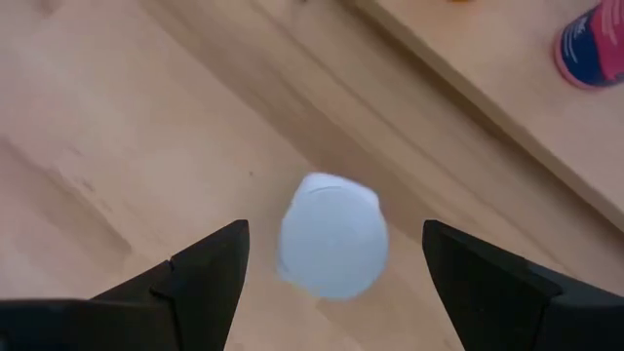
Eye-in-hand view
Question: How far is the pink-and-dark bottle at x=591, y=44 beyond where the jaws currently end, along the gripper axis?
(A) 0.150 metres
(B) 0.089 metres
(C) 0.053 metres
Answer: (C) 0.053 metres

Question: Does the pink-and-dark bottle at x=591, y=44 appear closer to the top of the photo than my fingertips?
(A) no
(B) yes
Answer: (B) yes

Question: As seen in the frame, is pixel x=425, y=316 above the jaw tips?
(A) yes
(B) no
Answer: (B) no

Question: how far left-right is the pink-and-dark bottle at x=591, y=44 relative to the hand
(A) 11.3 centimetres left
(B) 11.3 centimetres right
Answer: (B) 11.3 centimetres right

